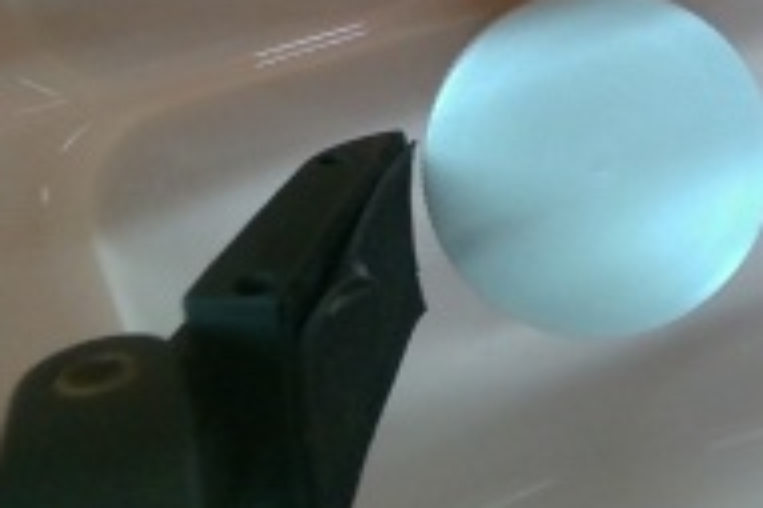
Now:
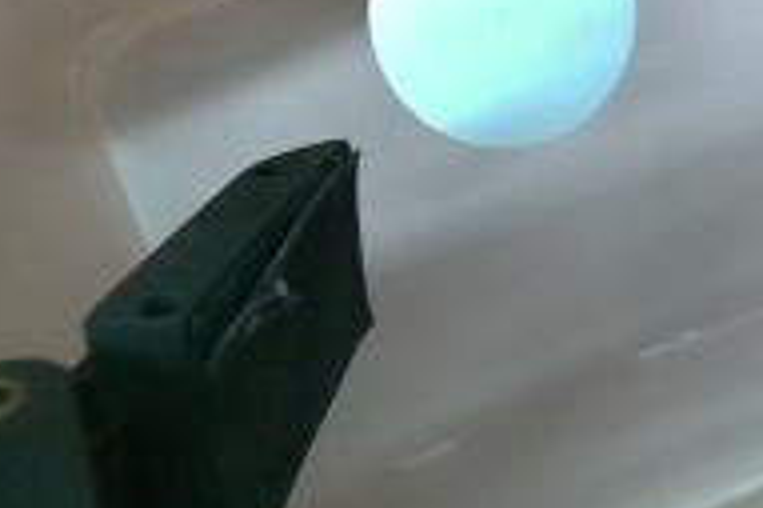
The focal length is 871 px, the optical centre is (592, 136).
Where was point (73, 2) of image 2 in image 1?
[66, 82]
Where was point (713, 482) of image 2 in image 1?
out of view
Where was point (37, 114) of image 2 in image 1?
[15, 217]
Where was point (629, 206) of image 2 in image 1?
[723, 347]
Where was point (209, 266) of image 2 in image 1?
on the gripper
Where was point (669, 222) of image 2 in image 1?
out of view
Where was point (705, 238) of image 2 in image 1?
out of view
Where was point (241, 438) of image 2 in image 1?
on the gripper
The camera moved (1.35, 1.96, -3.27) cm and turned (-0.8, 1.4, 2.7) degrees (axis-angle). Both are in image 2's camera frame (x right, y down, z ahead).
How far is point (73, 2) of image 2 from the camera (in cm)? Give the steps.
Match in image 1: (66, 82)
Lens distortion: small
Without the rotation = (66, 82) rotated by (0.8, -1.4, -2.7) degrees = (34, 95)
Parallax in y = 95 − 2 = 93 px
Pixels from centre = 95 − 136 = -41 px
Depth = (focal length × move down − pixels from centre × move ahead) ÷ parallax = (871 × 1.96 − (-41) × (-3.27)) ÷ 93 = (1707.16 − 134.07) ÷ 93 = 1573.09 ÷ 93 = 16.9 cm
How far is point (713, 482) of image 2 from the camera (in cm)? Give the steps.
Match in image 1: out of view, so can't triangulate
Depth ≈ 20.3 cm
